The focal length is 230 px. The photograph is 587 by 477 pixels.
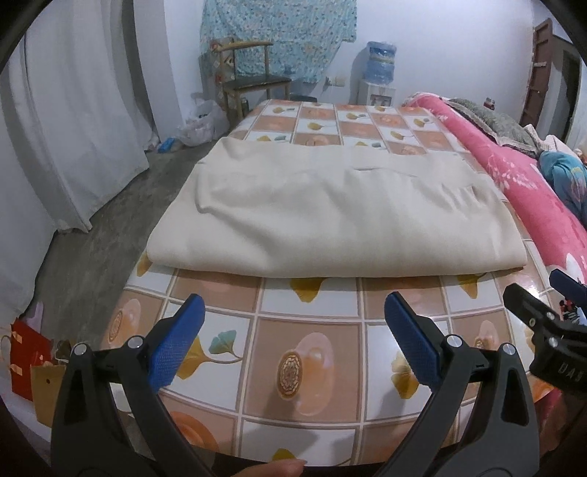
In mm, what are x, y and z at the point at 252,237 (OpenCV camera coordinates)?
(-41, 2, 221)

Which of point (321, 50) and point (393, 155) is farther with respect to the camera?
point (321, 50)

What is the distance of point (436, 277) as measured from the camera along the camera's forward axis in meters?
0.218

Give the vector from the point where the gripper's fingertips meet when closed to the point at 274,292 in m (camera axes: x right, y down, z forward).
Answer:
(-0.020, 0.022, 0.085)

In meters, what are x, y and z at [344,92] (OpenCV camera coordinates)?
(0.454, -1.304, 1.736)

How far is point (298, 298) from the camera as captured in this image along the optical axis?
212 mm

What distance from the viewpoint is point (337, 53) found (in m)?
1.448

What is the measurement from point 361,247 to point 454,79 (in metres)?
2.386

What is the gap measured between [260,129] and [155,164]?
1.264 metres

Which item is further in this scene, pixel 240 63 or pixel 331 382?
pixel 240 63

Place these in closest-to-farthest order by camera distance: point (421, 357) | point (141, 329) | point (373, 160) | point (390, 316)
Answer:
point (421, 357)
point (390, 316)
point (141, 329)
point (373, 160)

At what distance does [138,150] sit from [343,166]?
1.431 meters

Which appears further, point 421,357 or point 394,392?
point 394,392

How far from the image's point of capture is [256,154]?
0.325m

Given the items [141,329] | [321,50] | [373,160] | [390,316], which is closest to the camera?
[390,316]

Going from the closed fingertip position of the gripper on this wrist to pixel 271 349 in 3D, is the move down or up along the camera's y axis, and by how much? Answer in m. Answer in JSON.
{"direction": "down", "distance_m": 0.065}

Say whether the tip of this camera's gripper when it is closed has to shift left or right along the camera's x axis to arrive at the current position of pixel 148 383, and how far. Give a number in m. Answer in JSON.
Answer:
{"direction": "left", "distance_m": 0.044}

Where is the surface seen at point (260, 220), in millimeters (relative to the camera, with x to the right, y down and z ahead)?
(-35, -15, 231)

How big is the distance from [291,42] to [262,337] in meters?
2.089

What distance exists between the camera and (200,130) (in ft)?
4.520

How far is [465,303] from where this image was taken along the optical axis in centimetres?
19.2

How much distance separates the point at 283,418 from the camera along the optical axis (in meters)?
0.137

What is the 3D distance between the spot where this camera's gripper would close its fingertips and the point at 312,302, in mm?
85

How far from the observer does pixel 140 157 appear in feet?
3.806

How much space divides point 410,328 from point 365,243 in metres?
0.121

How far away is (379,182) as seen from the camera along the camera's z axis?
0.231m

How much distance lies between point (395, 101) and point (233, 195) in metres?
2.059
